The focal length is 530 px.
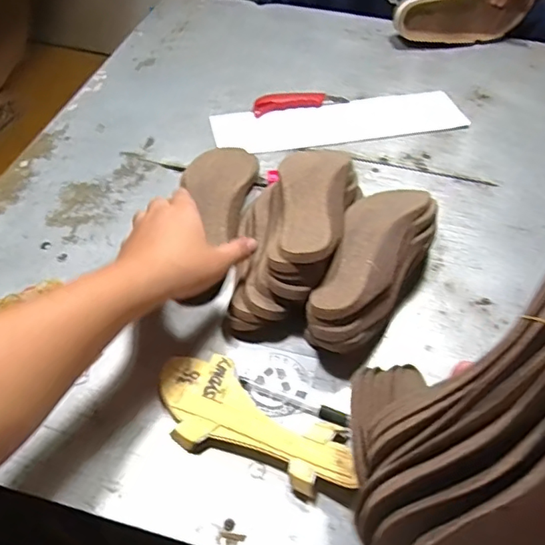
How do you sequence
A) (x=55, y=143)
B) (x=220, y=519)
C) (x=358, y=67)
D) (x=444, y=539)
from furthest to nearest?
1. (x=358, y=67)
2. (x=55, y=143)
3. (x=220, y=519)
4. (x=444, y=539)

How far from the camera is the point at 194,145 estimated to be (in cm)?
80.0

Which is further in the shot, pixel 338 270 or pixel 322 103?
pixel 322 103

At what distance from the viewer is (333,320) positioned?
524 millimetres

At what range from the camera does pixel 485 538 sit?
224 millimetres

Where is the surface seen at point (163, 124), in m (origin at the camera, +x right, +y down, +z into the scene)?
(-0.170, -0.231, 0.833)

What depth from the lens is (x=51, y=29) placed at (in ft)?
5.71

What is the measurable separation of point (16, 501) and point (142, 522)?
1.709ft

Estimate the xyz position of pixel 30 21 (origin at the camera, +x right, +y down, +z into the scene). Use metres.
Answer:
(-0.778, -0.808, 1.711)

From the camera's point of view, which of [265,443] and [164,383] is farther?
[164,383]

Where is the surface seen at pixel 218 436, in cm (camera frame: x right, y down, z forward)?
(-5.0, 15.1, 49.0)

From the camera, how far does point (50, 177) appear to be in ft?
2.44

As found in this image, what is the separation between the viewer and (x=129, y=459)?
0.50m

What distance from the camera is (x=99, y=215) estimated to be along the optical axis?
69.9cm

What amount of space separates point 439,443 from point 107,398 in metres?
0.38

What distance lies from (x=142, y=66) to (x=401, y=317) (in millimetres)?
655

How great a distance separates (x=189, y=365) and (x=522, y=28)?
973 mm

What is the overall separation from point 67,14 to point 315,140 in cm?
129.5

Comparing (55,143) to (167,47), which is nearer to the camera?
(55,143)

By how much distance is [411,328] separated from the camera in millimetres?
593

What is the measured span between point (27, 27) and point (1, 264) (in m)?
1.40

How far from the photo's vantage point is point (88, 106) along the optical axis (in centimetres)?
86.0

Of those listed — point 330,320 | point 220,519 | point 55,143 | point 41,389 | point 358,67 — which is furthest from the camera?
point 358,67
